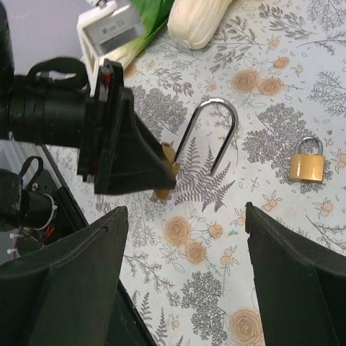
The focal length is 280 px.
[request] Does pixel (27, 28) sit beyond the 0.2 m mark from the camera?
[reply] yes
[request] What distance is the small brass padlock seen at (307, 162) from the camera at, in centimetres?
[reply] Roughly 32.0 cm from the viewpoint.
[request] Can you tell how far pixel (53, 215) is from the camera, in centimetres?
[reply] Looks like 50.7 cm.
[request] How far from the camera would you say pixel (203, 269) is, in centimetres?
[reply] It's about 35.7 cm away.
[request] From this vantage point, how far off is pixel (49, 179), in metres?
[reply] That's 0.559 m.
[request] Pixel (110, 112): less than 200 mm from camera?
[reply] no
